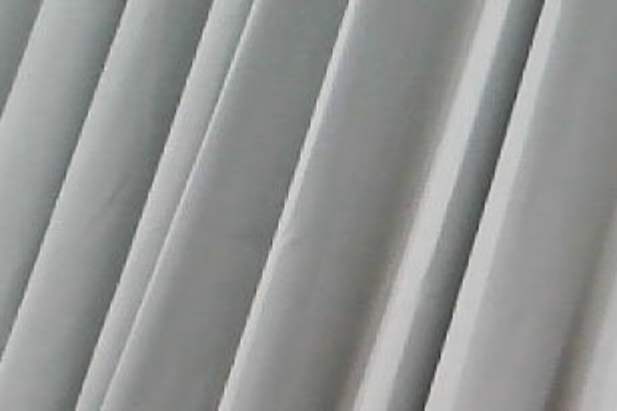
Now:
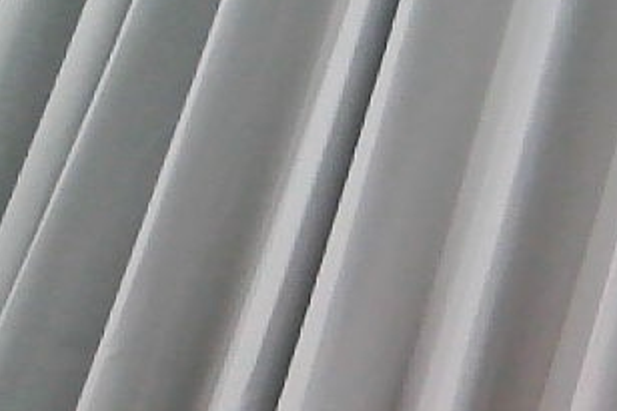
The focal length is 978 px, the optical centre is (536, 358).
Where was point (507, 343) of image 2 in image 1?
out of view
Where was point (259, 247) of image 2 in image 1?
[436, 131]
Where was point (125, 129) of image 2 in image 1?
[297, 9]
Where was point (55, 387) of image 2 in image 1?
[232, 285]
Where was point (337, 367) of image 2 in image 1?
[519, 257]
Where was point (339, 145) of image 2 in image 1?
[522, 8]
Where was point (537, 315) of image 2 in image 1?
out of view
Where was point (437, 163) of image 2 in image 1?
out of view
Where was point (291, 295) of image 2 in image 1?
[469, 179]
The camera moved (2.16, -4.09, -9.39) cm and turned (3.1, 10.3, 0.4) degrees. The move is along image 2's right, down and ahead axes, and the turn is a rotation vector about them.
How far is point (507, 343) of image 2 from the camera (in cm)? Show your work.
Match in image 1: out of view, so can't triangulate
Estimated depth: about 76.5 cm
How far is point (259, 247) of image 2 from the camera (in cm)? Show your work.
Match in image 1: (436, 131)
Lens distortion: small
With the camera's turn undone = (436, 131) rotated by (-3.1, -10.3, -0.4) degrees = (254, 181)
Disparity in y = 181 - 247 = -66 px
Pixels from centre = 181 - 358 = -177 px
Depth = (focal length * move down - pixels from centre * move ahead) / disparity = (978 * (-4.09) - (-177) * (-9.39)) / (-66) = (-4000.02 - 1662.03) / (-66) = -5662.05 / (-66) = 85.8 cm
